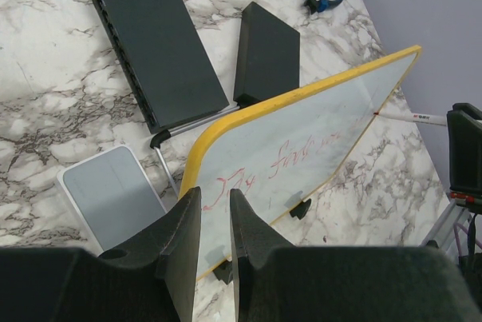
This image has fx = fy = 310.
Suppose a camera move to centre the marker at pixel (x=419, y=118) is too small. Which side of centre will the marker at pixel (x=419, y=118) still be on, right or left? Return JSON. -> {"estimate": "right"}
If the marker at pixel (x=419, y=118) were reflected across the gripper in the camera view, which side of the gripper would it end up on, left or right? Return JSON. -> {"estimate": "left"}
